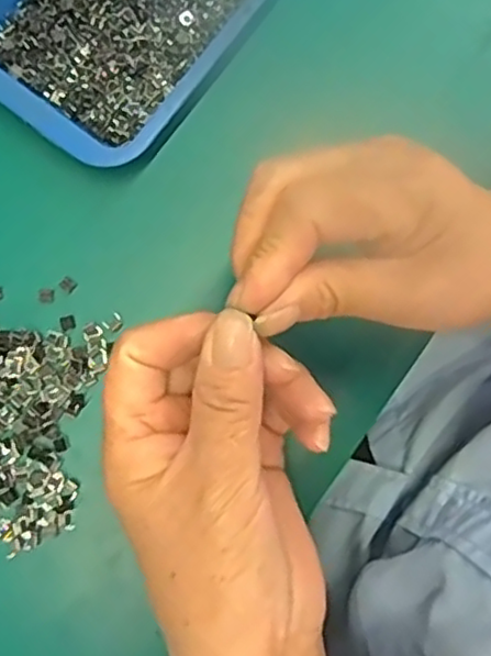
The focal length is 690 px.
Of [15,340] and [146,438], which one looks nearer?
[146,438]

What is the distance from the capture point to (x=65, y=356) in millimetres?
325

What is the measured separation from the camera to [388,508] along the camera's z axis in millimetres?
411

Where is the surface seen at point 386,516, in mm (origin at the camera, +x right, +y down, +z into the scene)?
(79, 105, 409)

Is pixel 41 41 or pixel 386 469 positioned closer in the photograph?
pixel 41 41

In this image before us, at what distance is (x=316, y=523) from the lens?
1.422 ft

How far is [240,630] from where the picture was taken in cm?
22.0

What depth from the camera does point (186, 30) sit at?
335 millimetres

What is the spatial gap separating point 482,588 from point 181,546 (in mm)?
119

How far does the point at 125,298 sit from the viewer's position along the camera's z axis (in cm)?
34.7

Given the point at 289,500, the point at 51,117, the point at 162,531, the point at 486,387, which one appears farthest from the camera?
the point at 486,387

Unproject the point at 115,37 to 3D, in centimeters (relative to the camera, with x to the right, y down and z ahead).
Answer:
(-6.5, -14.5, 33.2)

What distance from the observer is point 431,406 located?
0.45 metres

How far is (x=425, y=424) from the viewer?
439 mm

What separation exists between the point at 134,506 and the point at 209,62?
0.684ft

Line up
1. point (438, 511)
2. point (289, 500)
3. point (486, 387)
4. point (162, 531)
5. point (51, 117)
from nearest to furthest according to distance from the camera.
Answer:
point (162, 531)
point (289, 500)
point (51, 117)
point (438, 511)
point (486, 387)

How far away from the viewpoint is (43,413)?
32.2 centimetres

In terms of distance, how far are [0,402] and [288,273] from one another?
0.561 feet

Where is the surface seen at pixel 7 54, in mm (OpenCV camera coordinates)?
(-120, -138, 332)

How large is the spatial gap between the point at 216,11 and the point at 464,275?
7.70 inches

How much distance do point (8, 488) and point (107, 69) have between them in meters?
0.20

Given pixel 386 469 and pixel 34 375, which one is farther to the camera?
pixel 386 469
